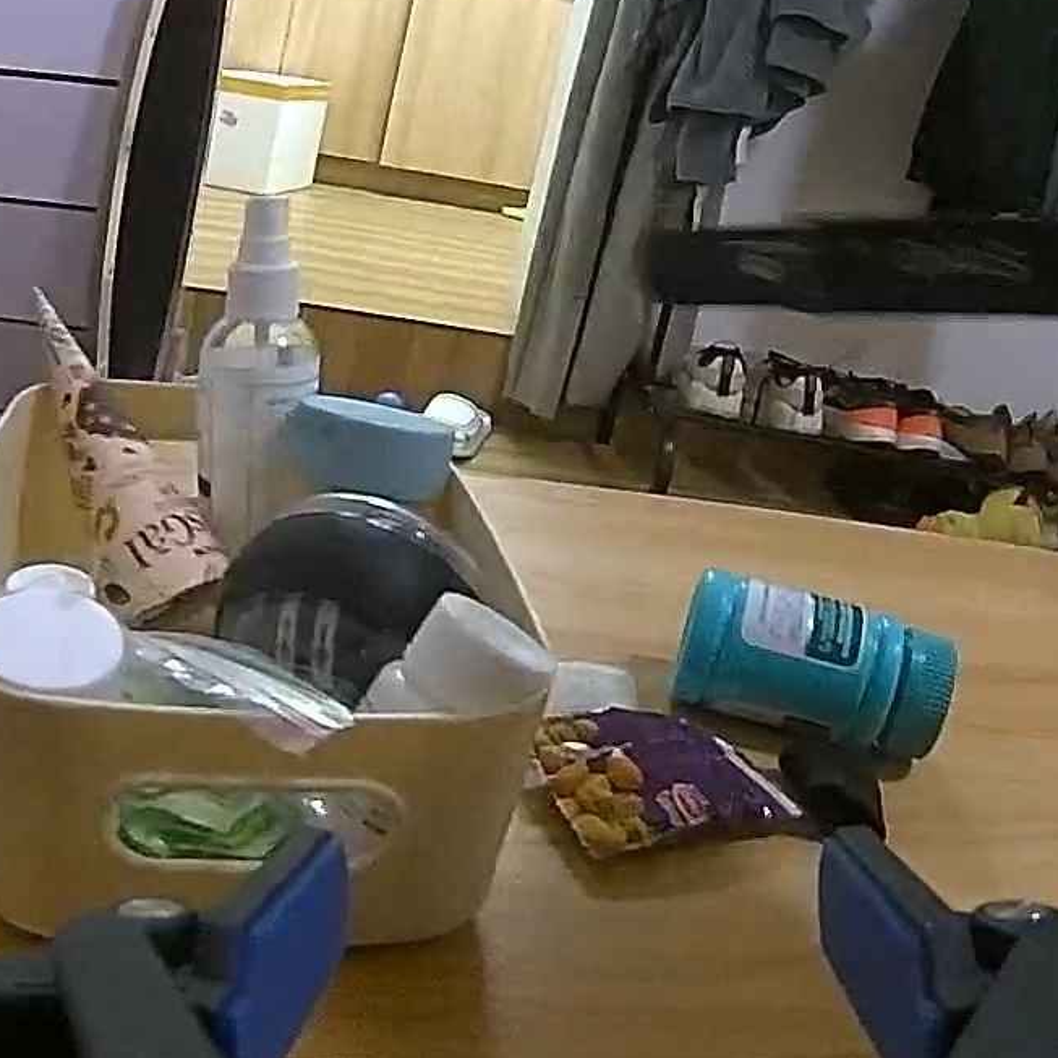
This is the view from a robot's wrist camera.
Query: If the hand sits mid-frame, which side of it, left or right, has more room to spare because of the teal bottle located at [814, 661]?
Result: left
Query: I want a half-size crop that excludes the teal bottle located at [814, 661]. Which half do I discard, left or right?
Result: right
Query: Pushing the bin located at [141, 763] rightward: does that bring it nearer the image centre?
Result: yes
